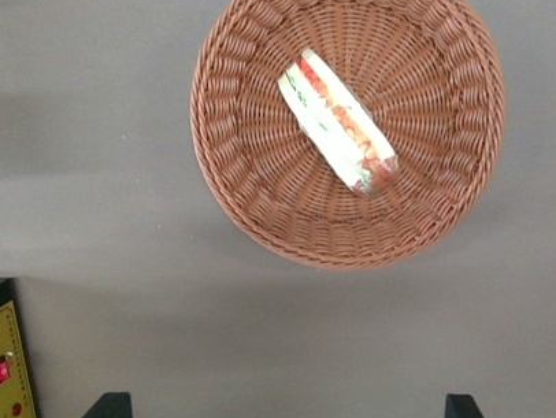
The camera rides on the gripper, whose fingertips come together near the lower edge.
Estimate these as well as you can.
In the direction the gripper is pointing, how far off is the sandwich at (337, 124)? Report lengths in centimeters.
31.2 centimeters
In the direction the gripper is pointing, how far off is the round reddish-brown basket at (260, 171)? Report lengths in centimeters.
40.0 centimeters
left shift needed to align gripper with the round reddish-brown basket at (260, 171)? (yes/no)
yes
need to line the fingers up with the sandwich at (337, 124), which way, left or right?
right
